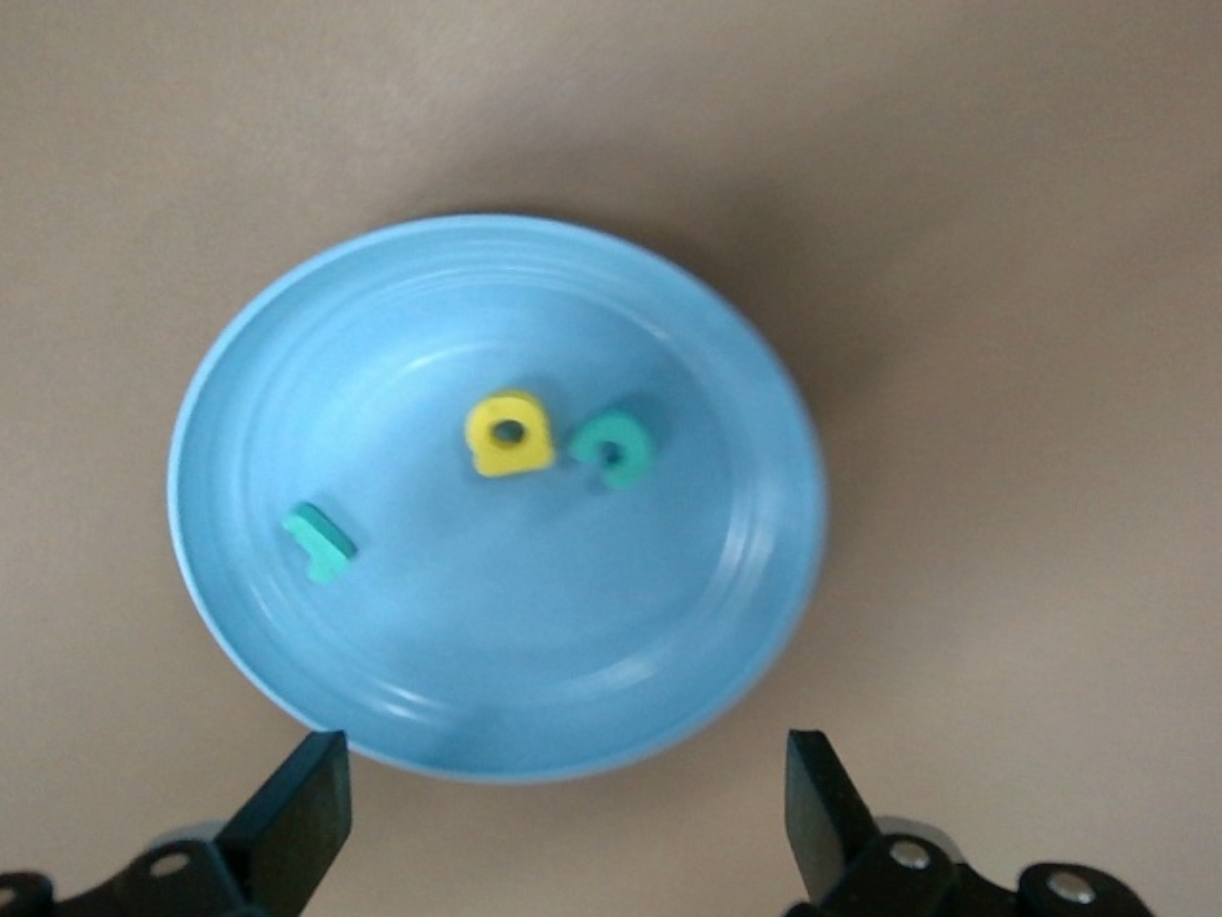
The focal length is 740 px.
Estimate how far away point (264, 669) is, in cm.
24.6
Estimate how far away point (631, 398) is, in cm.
23.2
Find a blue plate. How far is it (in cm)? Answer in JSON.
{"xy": [541, 625], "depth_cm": 26.5}
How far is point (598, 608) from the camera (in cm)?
26.4
